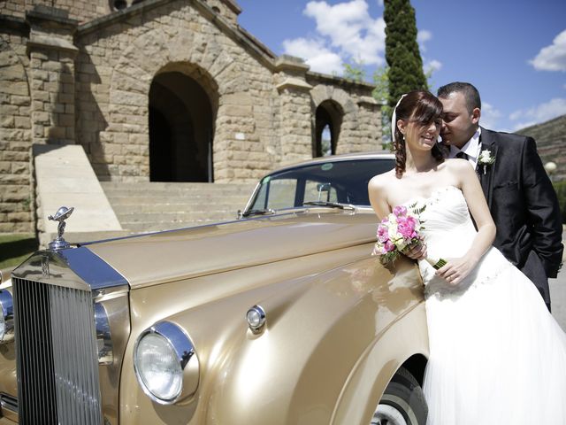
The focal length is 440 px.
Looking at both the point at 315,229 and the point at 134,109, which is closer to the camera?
the point at 315,229

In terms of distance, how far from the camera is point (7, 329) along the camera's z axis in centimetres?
216

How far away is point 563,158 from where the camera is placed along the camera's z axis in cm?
1588

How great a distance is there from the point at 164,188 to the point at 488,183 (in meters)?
8.82

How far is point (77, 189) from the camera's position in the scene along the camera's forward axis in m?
7.88

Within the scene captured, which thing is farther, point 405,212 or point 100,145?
point 100,145

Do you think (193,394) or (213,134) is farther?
(213,134)

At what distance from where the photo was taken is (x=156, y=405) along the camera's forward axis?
4.92ft

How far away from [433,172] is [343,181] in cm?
113

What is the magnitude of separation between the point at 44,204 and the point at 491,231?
6.88 m

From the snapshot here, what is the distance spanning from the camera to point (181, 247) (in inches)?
85.4

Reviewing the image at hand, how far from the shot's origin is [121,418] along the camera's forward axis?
1576 mm

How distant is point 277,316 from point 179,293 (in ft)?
1.57

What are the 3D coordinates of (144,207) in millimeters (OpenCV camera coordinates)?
(-2936, -103, 9344)

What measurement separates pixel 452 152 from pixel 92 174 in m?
7.66

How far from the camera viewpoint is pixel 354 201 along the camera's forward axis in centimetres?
322

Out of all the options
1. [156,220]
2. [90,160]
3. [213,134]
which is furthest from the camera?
[213,134]

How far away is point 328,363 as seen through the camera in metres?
1.50

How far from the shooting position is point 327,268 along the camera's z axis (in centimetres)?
204

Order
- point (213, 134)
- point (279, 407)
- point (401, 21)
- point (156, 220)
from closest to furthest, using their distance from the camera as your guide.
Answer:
point (279, 407)
point (156, 220)
point (213, 134)
point (401, 21)

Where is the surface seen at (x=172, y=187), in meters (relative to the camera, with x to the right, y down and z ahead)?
(-2.62, -0.60, 10.48)

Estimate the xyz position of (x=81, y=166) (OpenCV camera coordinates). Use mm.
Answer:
(-4083, -942, 8938)

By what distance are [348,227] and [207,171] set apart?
14.5 m
